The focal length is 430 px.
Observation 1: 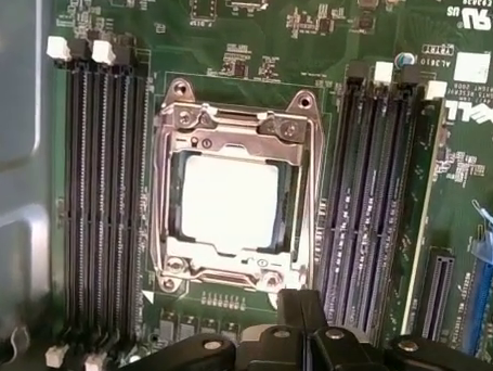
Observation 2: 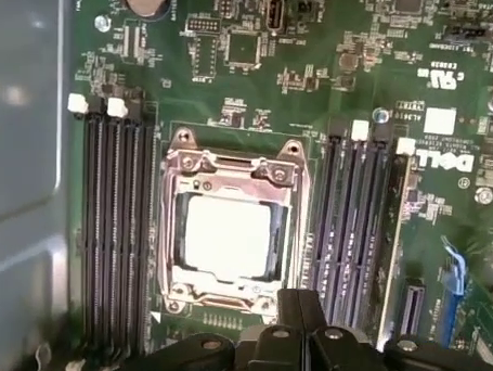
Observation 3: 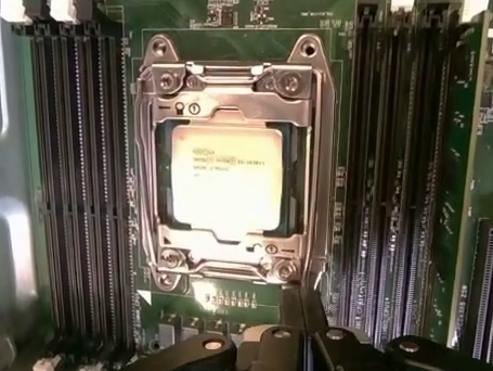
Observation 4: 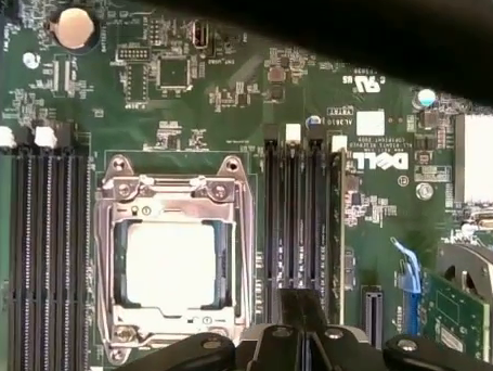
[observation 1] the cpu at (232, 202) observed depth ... 19.1 centimeters
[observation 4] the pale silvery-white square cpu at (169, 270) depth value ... 20.5 centimeters
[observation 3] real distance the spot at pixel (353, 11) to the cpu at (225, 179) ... 7.4 centimeters
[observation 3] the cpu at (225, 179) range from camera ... 15.8 centimeters
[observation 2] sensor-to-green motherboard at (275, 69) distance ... 20.3 centimeters
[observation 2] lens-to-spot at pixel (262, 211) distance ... 21.2 centimeters
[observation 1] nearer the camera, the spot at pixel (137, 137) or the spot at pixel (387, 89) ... the spot at pixel (387, 89)
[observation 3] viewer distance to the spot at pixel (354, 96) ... 14.7 centimeters
